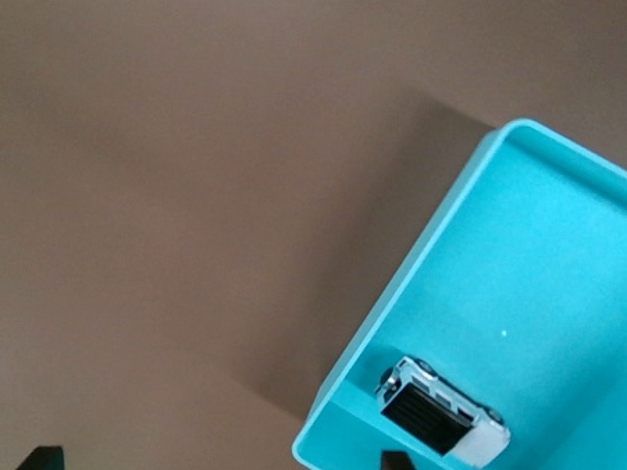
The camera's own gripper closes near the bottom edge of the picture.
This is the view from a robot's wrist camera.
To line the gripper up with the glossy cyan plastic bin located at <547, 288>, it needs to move 26.6 centimetres to the right.
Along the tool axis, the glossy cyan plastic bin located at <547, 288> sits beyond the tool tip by 30.9 centimetres.
